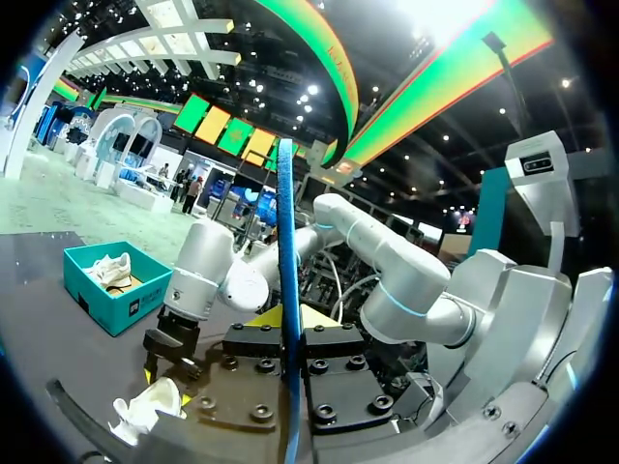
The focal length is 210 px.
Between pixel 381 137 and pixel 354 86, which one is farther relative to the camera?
pixel 381 137

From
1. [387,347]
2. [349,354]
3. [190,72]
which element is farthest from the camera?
[190,72]

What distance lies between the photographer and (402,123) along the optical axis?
409.7cm

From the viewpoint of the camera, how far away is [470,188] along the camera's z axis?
4900 mm

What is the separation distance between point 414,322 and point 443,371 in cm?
24.6

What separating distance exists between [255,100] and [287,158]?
7313 millimetres

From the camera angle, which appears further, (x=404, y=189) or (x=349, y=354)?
(x=404, y=189)

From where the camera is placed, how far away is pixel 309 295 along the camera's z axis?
2532mm

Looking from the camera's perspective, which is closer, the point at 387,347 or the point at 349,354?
the point at 349,354

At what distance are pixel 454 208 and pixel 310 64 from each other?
662.1 cm

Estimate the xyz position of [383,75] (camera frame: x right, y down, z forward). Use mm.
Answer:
(1831, -3537, 3384)

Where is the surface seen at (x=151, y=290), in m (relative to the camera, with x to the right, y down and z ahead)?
(-0.504, 0.196, 0.525)

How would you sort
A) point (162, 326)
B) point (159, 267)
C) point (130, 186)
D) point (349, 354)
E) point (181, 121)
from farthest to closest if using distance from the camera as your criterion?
1. point (181, 121)
2. point (130, 186)
3. point (159, 267)
4. point (162, 326)
5. point (349, 354)

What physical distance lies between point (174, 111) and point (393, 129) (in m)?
7.38

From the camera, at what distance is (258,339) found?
0.247 ft

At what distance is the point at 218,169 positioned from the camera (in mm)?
6359

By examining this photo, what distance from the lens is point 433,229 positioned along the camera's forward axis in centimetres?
632.9

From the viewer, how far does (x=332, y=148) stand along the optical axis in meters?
6.35

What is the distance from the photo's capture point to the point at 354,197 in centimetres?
238.5

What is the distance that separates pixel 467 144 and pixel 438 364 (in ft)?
18.72

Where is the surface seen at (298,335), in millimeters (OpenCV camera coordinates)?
(-2, 50, 89)

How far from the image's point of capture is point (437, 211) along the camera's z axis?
6.40m

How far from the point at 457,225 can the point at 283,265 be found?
813.2cm
